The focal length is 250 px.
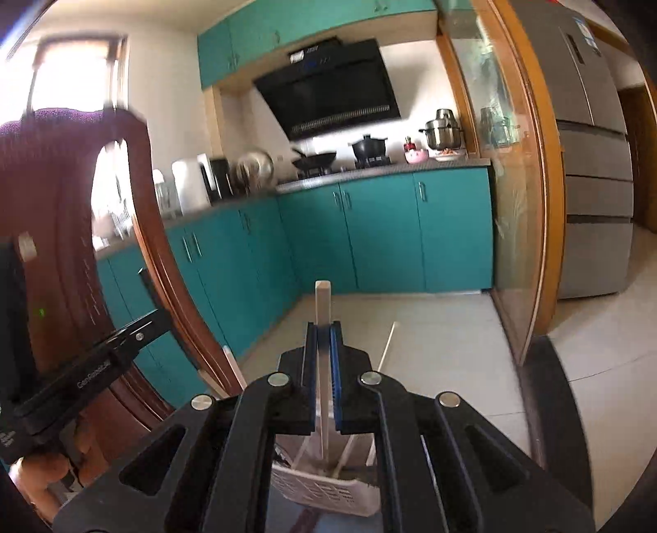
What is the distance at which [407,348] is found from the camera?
109.6 centimetres

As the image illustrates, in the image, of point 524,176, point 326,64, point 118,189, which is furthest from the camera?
point 326,64

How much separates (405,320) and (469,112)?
4.634 feet

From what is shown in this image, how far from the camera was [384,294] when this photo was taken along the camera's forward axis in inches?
61.70

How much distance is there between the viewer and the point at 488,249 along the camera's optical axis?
1.204 metres

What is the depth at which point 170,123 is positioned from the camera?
1.274m

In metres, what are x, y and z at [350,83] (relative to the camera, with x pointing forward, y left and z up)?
(1.345, -0.169, 1.202)

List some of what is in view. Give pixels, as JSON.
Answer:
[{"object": "glass sliding door", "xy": [505, 204]}, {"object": "pale wooden chopstick", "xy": [322, 303]}, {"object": "white basket", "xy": [324, 492]}]

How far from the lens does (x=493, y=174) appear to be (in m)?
1.055

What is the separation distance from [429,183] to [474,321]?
0.764 meters

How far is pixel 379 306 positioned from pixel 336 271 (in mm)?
347

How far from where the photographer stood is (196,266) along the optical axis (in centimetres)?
97.0

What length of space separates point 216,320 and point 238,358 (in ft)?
0.786

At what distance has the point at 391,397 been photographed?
0.068 metres

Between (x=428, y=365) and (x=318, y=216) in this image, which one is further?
(x=318, y=216)

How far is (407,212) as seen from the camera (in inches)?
51.39

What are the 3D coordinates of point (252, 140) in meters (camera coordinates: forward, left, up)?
(1.939, 0.632, 1.096)

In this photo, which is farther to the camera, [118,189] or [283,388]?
[118,189]
